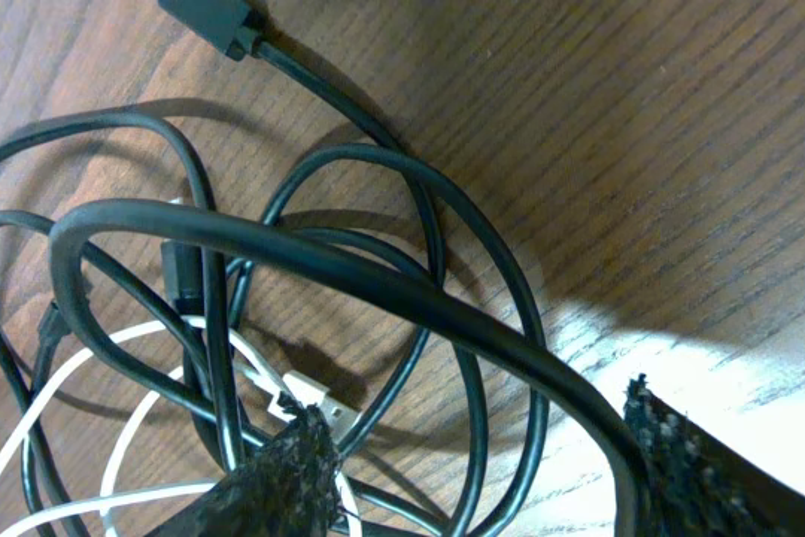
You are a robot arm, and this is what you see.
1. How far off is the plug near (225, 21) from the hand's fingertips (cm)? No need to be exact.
12 centimeters
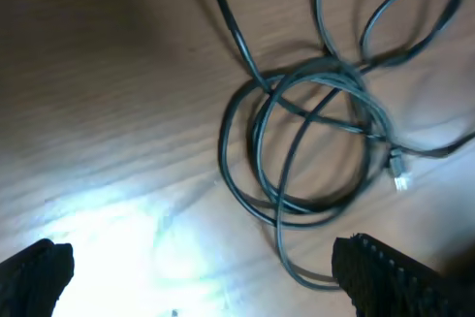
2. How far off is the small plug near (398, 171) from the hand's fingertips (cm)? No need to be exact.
23 centimeters
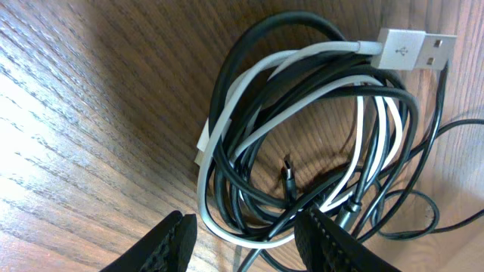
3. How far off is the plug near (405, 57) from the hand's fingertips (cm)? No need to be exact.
9 centimeters
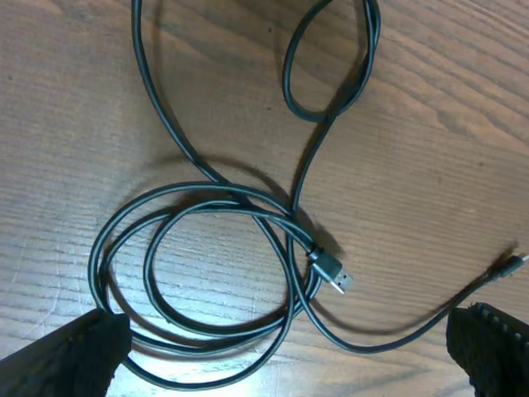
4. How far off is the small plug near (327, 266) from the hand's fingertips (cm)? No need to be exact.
14 centimeters
